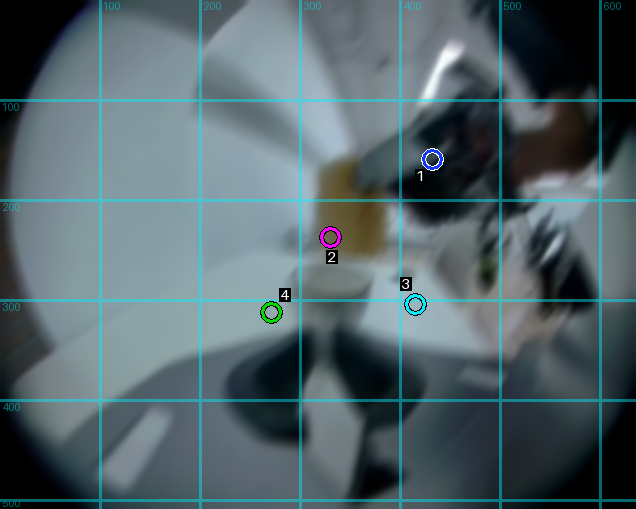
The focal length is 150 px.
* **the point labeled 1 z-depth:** 77 millimeters
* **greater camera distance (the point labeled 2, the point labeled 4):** the point labeled 4
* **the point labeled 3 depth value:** 228 millimeters
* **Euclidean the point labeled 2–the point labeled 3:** 215 millimeters
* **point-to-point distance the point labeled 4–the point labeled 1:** 266 millimeters
